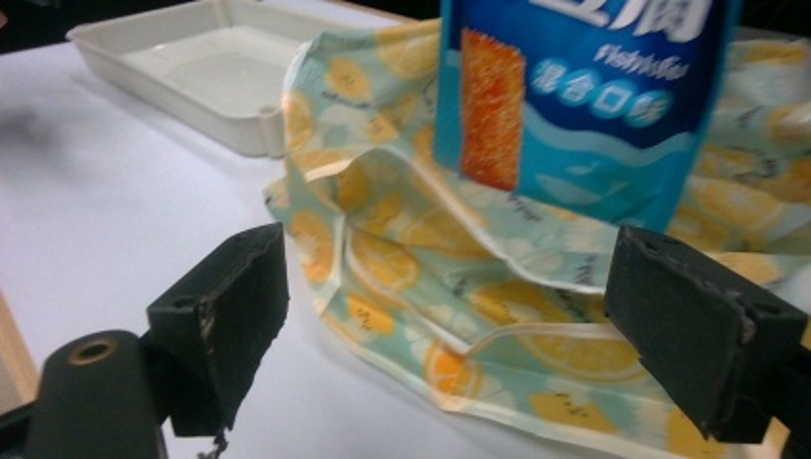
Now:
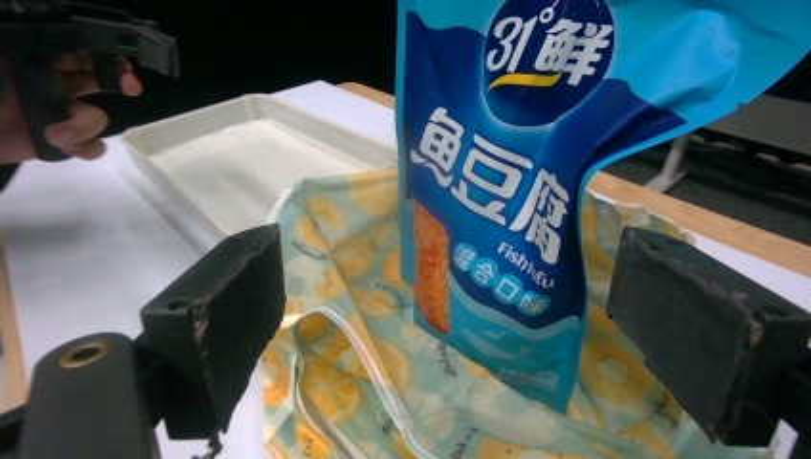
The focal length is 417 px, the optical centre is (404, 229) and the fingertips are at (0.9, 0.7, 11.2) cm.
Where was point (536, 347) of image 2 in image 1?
[633, 178]
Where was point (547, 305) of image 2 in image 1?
[668, 107]
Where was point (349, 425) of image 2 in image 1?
[412, 292]
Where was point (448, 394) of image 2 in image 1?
[535, 239]
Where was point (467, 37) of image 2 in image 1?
out of view
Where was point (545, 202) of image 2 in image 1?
out of view
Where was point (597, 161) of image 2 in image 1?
out of view
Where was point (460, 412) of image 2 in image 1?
[557, 251]
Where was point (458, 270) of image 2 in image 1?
[538, 96]
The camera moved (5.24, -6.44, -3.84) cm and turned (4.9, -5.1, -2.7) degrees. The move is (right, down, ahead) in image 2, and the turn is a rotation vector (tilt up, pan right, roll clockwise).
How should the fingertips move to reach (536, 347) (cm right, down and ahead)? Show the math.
In image 1: (633, 178)
Lens distortion: small
Corrected for the turn = (633, 178) rotated by (-4.9, 5.1, 2.7) degrees = (684, 224)
Parallax in x = 684 - 536 = 148 px
Pixels from centre = 684 - 404 = 280 px
Depth = (focal length * move right - pixels from centre * move ahead) / parallax = (417 * 5.24 - 280 * (-3.84)) / 148 = (2185.08 - (-1075.2)) / 148 = 3260.28 / 148 = 22.0 cm
Right of the camera = (x - centre x) * depth / focal length = (536 - 404) * 22.0 / 417 = 7.0 cm
Down from the camera = (y - centre y) * depth / focal length = (347 - 229) * 22.0 / 417 = 6.2 cm
Offset = (right, down, depth) - fingertips = (7.0, 6.2, 22.0) - (0.9, 0.7, 11.2) = (6.1, 5.5, 10.8) cm
Would closing now pinch that exact spot? no
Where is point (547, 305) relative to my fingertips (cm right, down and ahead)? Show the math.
In image 1: (668, 107)
Lens distortion: small
Corrected for the turn = (668, 107) rotated by (-4.9, 5.1, 2.7) degrees = (722, 152)
Parallax in x = 722 - 547 = 175 px
Pixels from centre = 722 - 404 = 318 px
Depth = (focal length * move right - pixels from centre * move ahead) / parallax = (417 * 5.24 - 318 * (-3.84)) / 175 = (2185.08 - (-1221.12)) / 175 = 3406.2 / 175 = 19.5 cm
Right of the camera = (x - centre x) * depth / focal length = (547 - 404) * 19.5 / 417 = 6.7 cm
Down from the camera = (y - centre y) * depth / focal length = (305 - 229) * 19.5 / 417 = 3.6 cm
Offset = (right, down, depth) - fingertips = (6.7, 3.6, 19.5) - (0.9, 0.7, 11.2) = (5.8, 2.9, 8.3) cm
Would closing now pinch that exact spot? no
